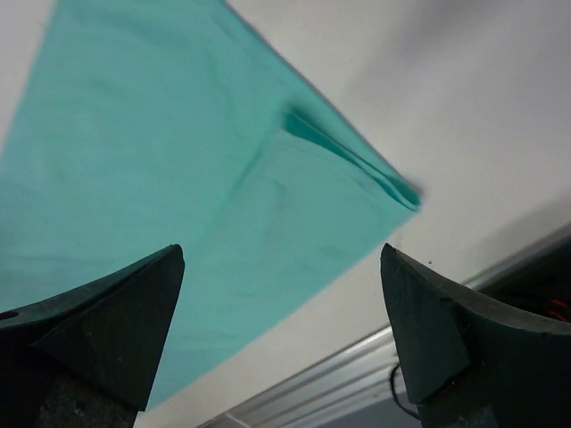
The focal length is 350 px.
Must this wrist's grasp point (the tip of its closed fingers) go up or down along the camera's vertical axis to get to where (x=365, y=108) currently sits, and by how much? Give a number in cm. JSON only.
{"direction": "up", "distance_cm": 9.3}

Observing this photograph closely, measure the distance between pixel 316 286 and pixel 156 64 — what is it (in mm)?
242

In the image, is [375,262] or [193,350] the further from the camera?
[193,350]

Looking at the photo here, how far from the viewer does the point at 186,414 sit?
552mm

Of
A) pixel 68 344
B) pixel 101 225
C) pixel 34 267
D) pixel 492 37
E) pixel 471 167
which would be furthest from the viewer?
pixel 34 267

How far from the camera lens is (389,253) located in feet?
0.45

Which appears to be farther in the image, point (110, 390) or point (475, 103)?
point (475, 103)

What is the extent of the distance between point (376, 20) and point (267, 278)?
9.75 inches

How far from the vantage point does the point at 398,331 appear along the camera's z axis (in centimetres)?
12.4

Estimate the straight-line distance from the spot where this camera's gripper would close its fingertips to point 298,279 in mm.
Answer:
208

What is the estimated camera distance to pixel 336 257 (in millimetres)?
325

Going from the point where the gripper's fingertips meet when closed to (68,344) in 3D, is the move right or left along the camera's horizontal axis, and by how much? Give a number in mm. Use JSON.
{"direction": "left", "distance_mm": 43}

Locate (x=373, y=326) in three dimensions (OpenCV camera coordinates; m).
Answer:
(0.084, 0.119, 0.365)

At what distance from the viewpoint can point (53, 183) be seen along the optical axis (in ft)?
1.15

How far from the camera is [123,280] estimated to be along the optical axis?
102 mm

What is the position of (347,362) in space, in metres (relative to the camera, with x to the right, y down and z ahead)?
(0.063, 0.173, 0.401)

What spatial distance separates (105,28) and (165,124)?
0.259 ft

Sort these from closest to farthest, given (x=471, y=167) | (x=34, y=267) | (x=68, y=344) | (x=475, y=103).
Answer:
(x=68, y=344), (x=475, y=103), (x=471, y=167), (x=34, y=267)

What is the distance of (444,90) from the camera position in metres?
0.23

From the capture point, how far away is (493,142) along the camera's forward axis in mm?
246

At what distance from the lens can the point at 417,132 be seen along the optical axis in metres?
0.25

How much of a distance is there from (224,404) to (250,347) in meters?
0.15

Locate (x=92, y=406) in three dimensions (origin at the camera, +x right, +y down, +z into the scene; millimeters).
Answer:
(-48, 47, 84)

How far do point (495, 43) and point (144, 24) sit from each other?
0.24 m

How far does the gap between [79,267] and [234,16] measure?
1.107 feet

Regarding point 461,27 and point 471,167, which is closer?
point 461,27

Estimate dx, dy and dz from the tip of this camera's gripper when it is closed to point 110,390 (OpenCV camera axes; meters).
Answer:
(-0.043, 0.029, -0.058)
